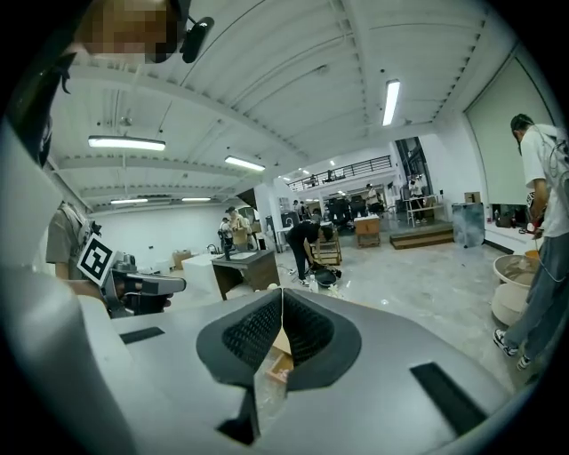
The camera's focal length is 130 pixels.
Prompt: Which sits in front relative to the camera, the point at (x=282, y=119) or the point at (x=326, y=151)?
Response: The point at (x=282, y=119).

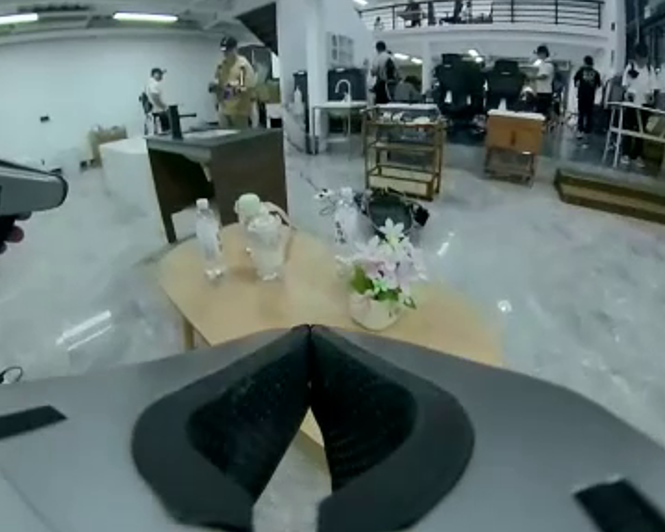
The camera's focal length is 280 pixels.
Prompt: Which sits in front relative to the camera, the point at (x=119, y=330) or the point at (x=93, y=291)?
Response: The point at (x=119, y=330).

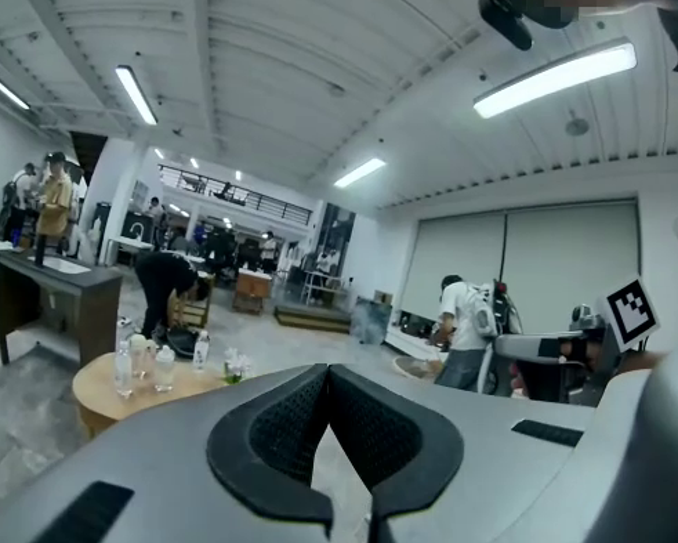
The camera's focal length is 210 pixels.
Prompt: Which sits in front relative to the camera, the point at (x=496, y=230) or the point at (x=419, y=263)?
Response: The point at (x=496, y=230).

